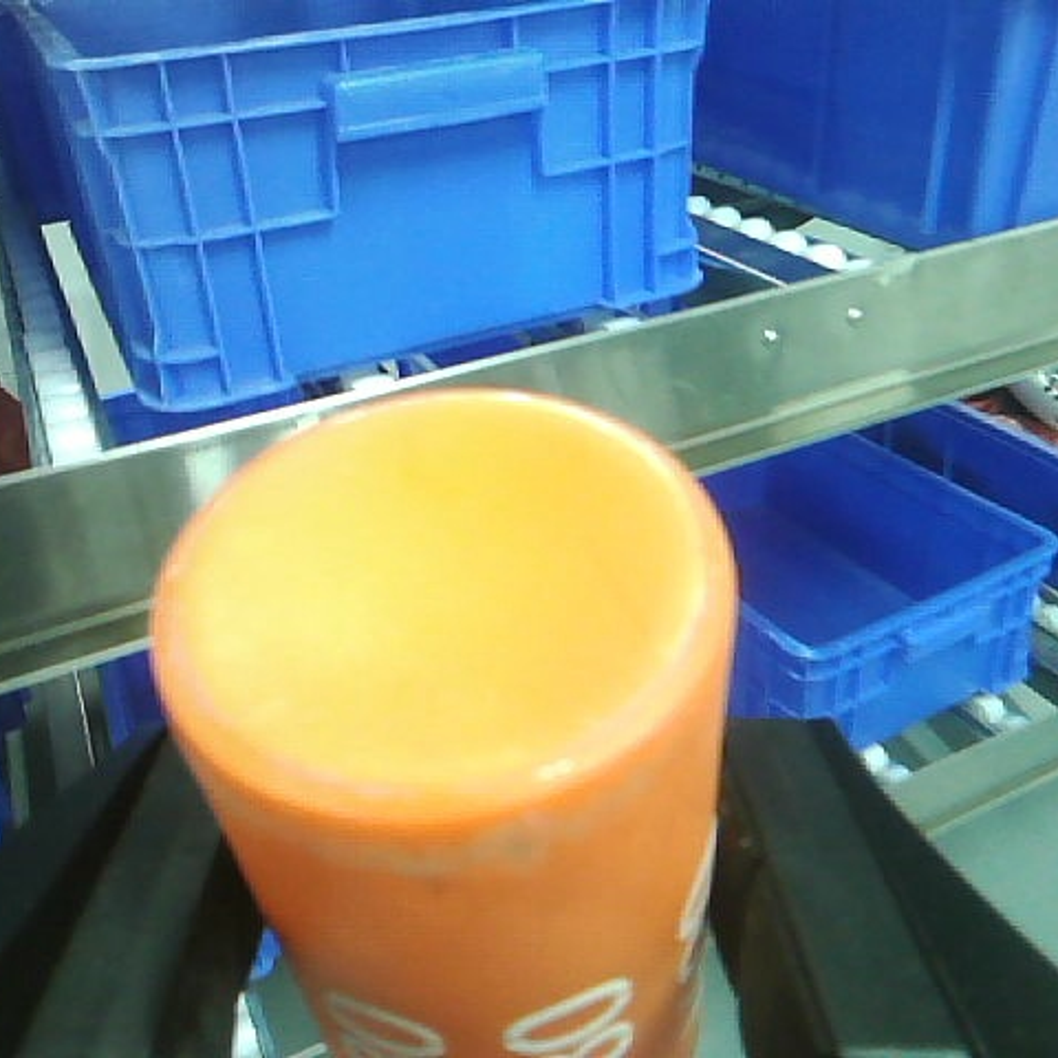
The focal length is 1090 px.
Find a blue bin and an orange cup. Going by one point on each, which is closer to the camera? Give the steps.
Blue bin: pixel (889, 585), depth: about 113.1 cm
Orange cup: pixel (444, 627), depth: about 8.2 cm
Compare the depths: 8.2 < 113.1
Answer: orange cup
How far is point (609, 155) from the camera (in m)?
0.580
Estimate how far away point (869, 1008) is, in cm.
7.1
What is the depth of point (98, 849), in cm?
9.1
